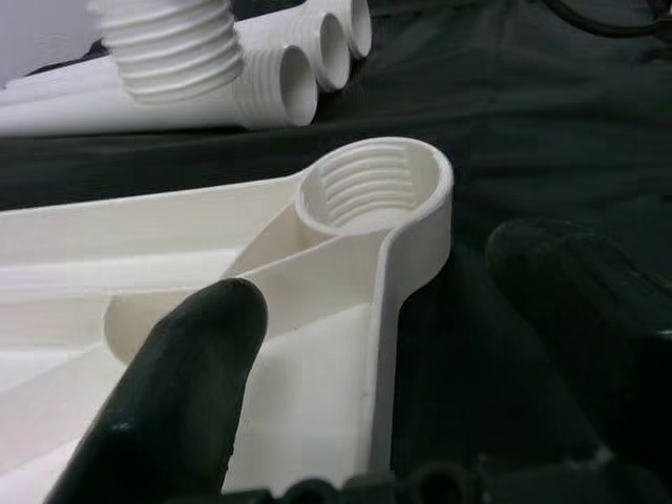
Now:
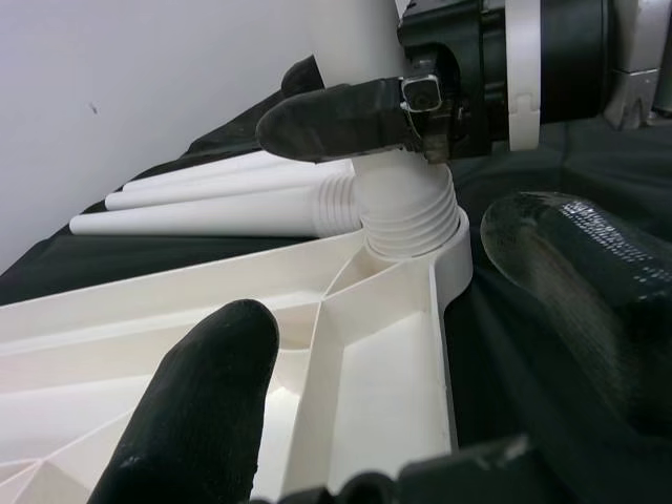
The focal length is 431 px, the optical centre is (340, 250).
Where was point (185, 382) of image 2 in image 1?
on the gripper
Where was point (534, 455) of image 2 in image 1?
on the gripper
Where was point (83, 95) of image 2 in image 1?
out of view
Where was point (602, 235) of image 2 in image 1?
on the gripper
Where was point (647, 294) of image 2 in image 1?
on the gripper
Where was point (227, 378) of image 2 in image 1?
on the gripper
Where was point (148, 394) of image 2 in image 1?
on the gripper
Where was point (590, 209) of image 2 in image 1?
on the gripper
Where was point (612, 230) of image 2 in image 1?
on the gripper
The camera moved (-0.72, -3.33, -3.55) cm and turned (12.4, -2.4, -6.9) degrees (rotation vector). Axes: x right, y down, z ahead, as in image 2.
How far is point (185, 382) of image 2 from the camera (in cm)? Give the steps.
In image 1: it moves with the camera, so can't triangulate
Estimated depth ≈ 7.2 cm
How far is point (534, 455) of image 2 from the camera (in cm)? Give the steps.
In image 1: it moves with the camera, so can't triangulate
Estimated depth ≈ 5.7 cm
